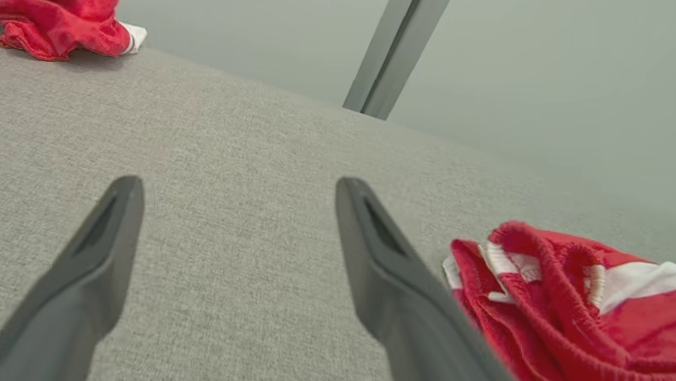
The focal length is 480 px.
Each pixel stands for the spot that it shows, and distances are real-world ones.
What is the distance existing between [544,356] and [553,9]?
2.036 feet

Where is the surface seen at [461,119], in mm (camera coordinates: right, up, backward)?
(193, 116, -826)

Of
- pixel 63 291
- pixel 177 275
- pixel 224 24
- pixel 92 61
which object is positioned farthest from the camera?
pixel 224 24

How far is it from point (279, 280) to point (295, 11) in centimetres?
54.4

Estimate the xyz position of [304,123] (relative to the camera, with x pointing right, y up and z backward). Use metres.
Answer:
(-0.028, 0.057, -0.401)

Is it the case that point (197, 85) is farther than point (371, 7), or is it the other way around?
point (371, 7)

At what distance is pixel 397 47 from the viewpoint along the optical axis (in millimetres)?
757

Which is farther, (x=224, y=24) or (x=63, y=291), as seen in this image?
(x=224, y=24)

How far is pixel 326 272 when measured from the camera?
267 mm

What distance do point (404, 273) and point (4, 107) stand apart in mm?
295

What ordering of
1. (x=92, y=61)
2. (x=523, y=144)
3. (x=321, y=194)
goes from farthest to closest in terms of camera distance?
(x=523, y=144)
(x=92, y=61)
(x=321, y=194)

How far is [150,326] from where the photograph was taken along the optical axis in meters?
0.20

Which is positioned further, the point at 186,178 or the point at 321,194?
the point at 321,194

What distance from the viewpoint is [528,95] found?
0.81 meters

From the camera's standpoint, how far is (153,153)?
28.5 cm

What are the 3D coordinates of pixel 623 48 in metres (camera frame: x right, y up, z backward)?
(0.408, 0.208, -0.782)

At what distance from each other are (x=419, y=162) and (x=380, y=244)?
13.36 inches

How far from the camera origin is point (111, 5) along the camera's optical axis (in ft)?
1.18

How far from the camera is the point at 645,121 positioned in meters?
0.86

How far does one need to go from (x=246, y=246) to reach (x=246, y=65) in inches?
21.09

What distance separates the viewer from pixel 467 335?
75mm

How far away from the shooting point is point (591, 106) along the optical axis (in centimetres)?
83.3

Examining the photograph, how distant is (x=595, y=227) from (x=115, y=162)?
0.38 metres
